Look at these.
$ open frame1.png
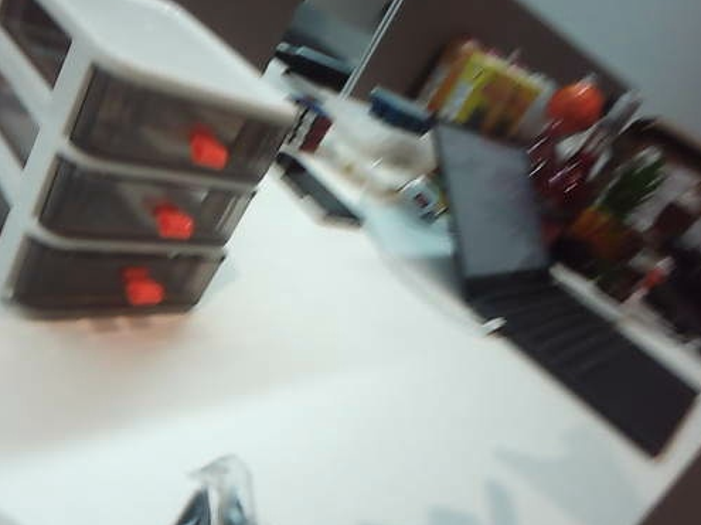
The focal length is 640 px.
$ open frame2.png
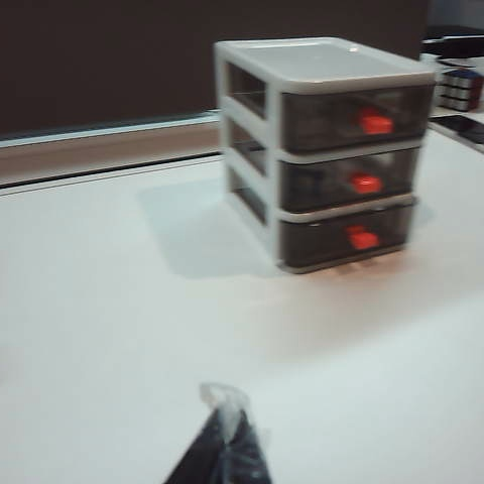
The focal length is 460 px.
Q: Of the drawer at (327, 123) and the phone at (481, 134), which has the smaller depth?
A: the drawer
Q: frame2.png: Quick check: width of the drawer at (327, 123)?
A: 3.8 centimeters
